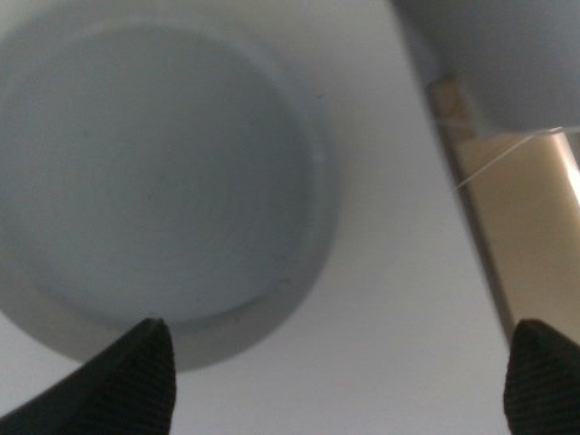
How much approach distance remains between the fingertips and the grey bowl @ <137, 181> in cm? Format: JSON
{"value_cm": 15.8}
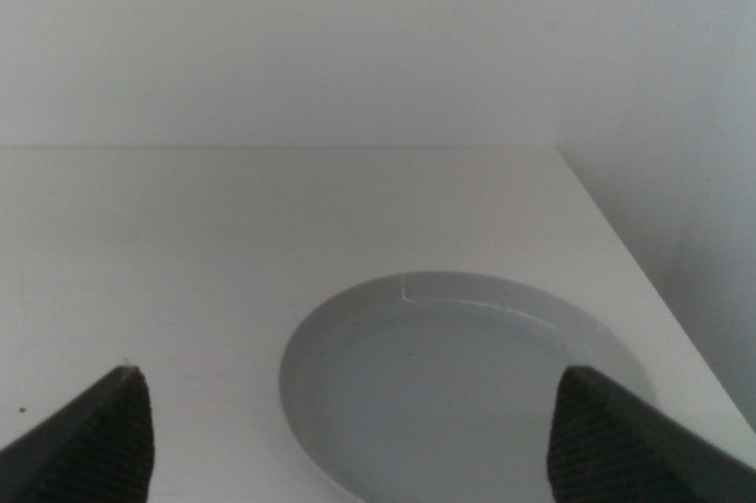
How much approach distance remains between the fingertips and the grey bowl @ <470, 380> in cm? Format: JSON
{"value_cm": 20.7}
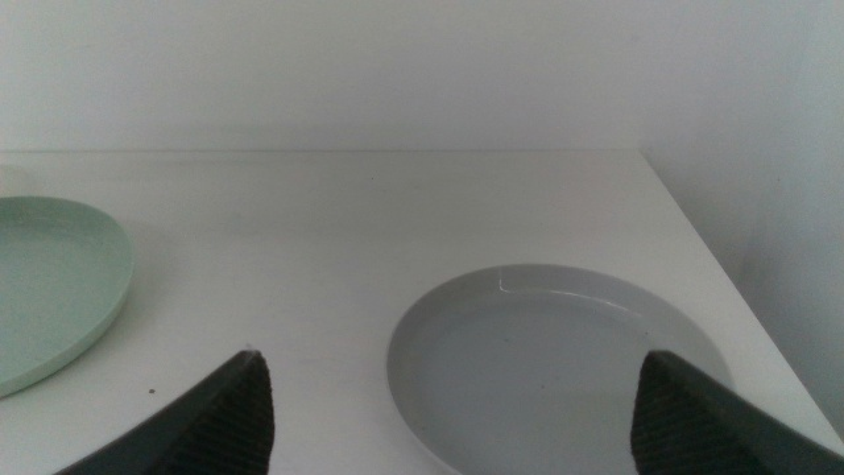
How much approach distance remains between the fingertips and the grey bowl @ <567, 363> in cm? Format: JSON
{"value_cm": 20.6}
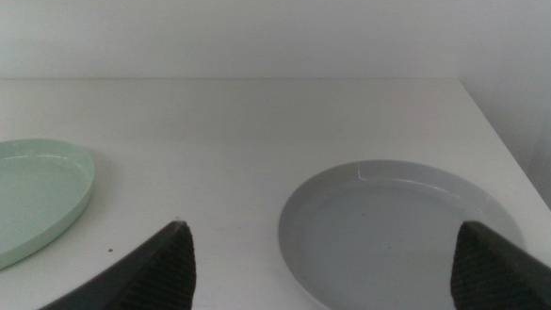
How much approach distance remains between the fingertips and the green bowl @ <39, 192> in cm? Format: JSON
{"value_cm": 24.8}
